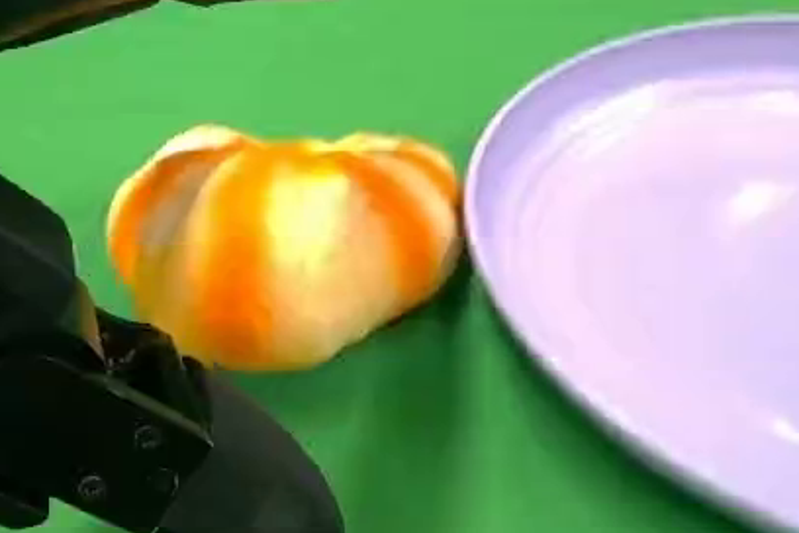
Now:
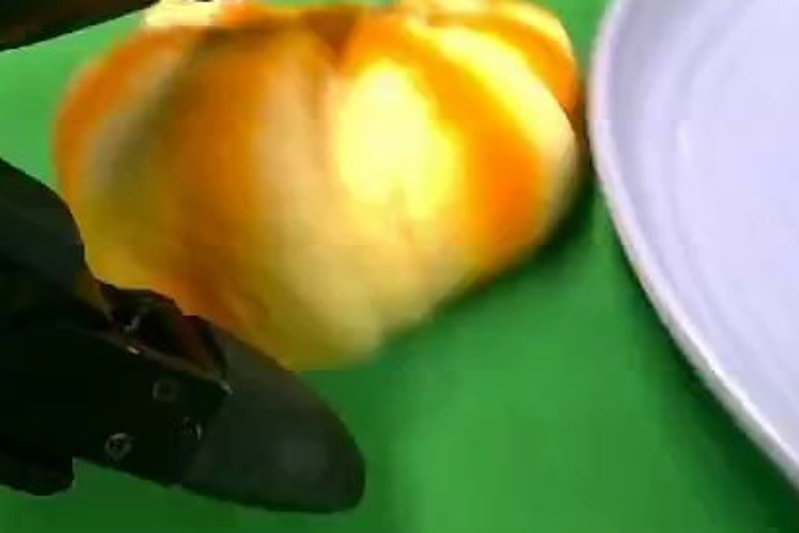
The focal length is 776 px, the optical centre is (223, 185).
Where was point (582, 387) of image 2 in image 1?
[464, 381]
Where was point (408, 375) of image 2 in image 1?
[356, 380]
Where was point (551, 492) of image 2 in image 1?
[446, 439]
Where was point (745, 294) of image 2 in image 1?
[555, 324]
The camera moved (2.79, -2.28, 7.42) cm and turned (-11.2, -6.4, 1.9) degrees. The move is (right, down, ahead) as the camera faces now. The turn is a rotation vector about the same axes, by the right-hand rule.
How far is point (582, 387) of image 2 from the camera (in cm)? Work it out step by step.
Match in image 1: (464, 381)
Lens distortion: small
Without the rotation = (464, 381) rotated by (11.2, 6.4, -1.9) degrees = (558, 220)
Disparity in y = 220 - 387 = -167 px
Pixels from centre = 220 - 185 = 35 px
Depth = (focal length * move down - pixels from centre * move ahead) / disparity = (776 * (-2.28) - 35 * 7.42) / (-167) = (-1769.28 - 259.7) / (-167) = -2028.98 / (-167) = 12.1 cm
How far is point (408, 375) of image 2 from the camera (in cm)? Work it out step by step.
Match in image 1: (356, 380)
Lens distortion: small
Without the rotation = (356, 380) rotated by (11.2, 6.4, -1.9) degrees = (446, 221)
Disparity in y = 221 - 375 = -154 px
Pixels from centre = 221 - 185 = 36 px
Depth = (focal length * move down - pixels from centre * move ahead) / disparity = (776 * (-2.28) - 36 * 7.42) / (-154) = (-1769.28 - 267.12) / (-154) = -2036.4 / (-154) = 13.2 cm
